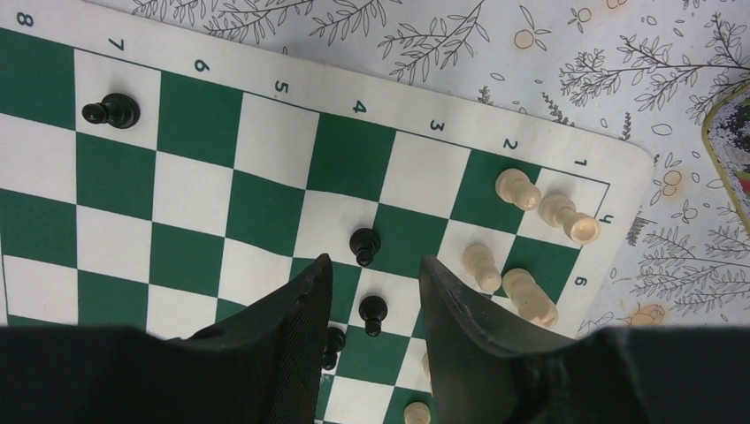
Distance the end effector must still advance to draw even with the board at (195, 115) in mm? 67 mm.
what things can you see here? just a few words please chessboard, chess pieces, patterned tablecloth, gripper fingers
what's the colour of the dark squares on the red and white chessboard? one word green
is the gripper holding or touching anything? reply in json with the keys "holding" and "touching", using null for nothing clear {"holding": null, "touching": null}
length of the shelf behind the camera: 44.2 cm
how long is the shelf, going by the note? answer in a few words 44.2 cm
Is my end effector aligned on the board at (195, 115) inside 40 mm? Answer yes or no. No.
